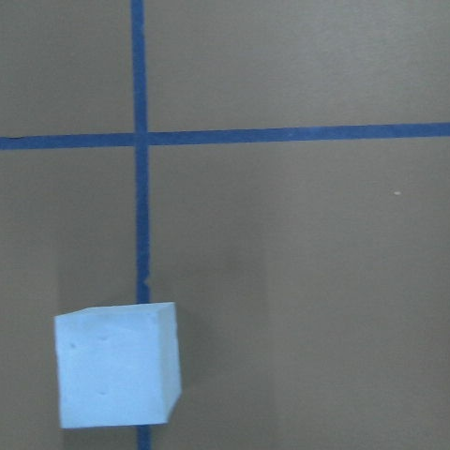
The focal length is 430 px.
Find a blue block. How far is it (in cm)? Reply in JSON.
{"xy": [117, 355], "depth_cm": 23.8}
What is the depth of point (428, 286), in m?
0.294
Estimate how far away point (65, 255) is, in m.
0.308
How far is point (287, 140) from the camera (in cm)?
30.8
